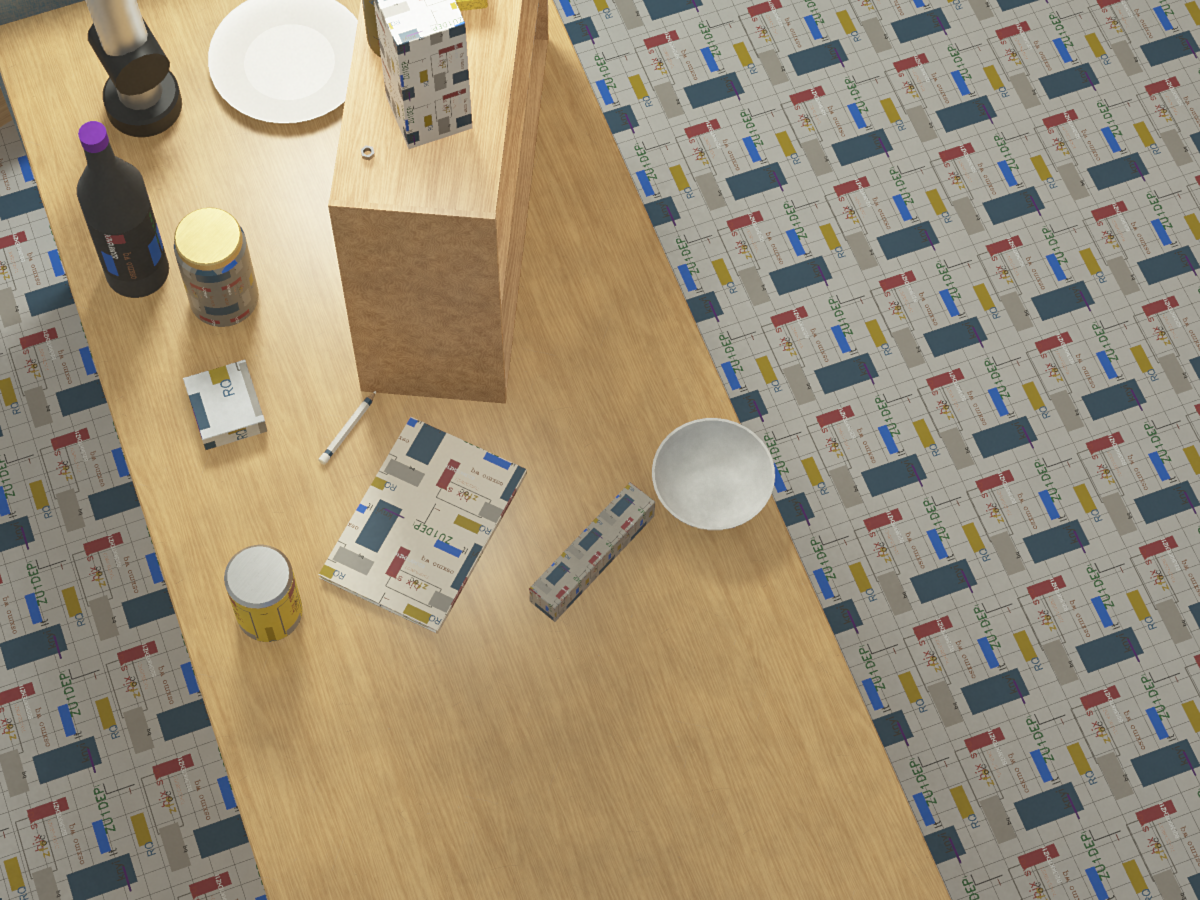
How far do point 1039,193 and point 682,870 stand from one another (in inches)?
61.39

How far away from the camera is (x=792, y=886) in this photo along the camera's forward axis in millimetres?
2605

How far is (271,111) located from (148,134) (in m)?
0.15

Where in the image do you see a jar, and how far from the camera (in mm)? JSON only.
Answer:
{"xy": [216, 267], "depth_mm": 2759}

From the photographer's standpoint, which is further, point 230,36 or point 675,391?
point 230,36

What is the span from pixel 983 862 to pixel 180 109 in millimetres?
1461

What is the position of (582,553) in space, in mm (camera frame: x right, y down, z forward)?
(-19, 115, 2719)

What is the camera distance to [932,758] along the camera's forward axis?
11.132 feet

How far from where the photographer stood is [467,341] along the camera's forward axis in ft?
8.90

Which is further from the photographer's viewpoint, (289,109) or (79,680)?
(79,680)

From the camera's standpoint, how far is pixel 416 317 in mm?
2671

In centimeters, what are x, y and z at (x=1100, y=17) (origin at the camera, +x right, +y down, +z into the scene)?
(80.1, -69.2, 392.2)

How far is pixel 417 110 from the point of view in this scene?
2.44 m

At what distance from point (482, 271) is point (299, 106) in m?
0.55

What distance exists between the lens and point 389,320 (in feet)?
8.80

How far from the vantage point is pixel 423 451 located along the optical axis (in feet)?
9.20

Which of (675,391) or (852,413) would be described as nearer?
(675,391)

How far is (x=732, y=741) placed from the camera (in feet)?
8.77

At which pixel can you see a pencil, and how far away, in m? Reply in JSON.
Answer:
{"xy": [346, 429], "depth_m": 2.818}
